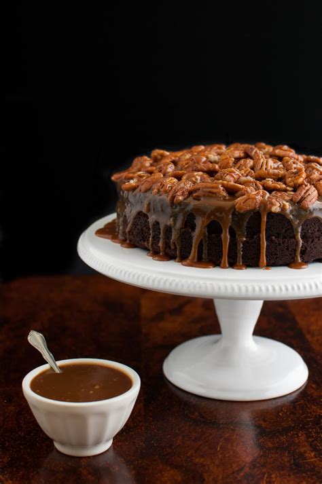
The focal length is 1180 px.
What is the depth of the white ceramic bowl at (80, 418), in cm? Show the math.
Endpoints: (22, 391), (139, 391)
True size ≈ 10.1 cm
Size in the image = 139 − 22 = 117 px
Distance = focal length × true size ÷ size in the image = 1180 × 10.1 ÷ 117 = 101.9 cm
